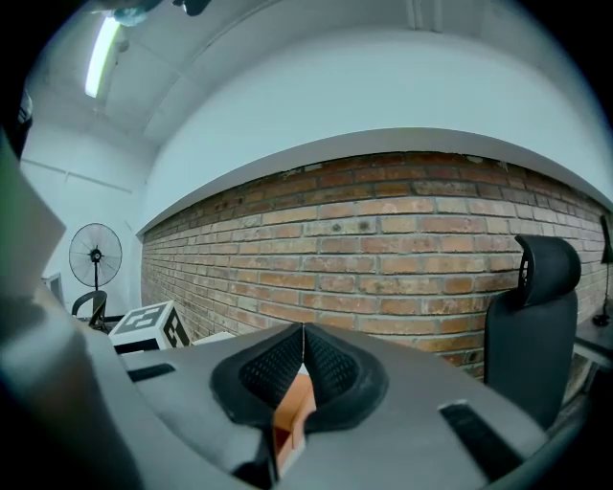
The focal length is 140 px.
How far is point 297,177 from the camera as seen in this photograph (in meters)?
0.521

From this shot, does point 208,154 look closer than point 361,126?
No

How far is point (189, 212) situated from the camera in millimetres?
850

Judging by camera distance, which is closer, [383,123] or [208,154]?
[383,123]

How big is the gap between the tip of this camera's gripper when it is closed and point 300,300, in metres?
0.373

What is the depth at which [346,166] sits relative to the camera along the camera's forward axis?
1.480ft

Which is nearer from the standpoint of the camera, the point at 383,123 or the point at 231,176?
the point at 383,123

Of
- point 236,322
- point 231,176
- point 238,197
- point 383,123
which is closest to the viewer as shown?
point 383,123

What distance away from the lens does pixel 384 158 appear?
1.319 ft

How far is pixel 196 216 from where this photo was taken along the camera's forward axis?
791mm

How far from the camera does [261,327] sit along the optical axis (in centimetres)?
50.5

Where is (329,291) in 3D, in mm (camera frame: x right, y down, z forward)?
(69, 130, 431)

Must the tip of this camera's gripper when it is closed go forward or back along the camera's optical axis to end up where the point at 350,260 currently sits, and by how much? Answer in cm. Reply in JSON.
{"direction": "forward", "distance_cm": 31.0}

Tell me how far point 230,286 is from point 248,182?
1.606ft

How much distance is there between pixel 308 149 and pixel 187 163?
0.905m

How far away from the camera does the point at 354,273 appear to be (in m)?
0.408

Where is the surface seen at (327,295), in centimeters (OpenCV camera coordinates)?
(6.3, 14.2, 43.0)

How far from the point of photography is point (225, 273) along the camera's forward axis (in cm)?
61.3

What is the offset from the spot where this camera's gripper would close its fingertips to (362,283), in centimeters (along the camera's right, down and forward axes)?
(16.8, 4.7, 28.9)

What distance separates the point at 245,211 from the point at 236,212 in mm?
66

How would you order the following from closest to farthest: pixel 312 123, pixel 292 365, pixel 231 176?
pixel 292 365 < pixel 312 123 < pixel 231 176

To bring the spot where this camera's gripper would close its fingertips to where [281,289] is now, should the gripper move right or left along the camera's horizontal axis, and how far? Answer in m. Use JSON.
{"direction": "left", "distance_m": 0.082}

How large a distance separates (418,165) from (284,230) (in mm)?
504

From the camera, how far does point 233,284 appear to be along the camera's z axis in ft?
1.922

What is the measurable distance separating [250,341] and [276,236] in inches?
18.36

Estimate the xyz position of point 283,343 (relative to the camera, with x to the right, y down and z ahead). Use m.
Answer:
(-0.014, 0.061, 0.084)

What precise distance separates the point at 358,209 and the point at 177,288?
1.222 meters
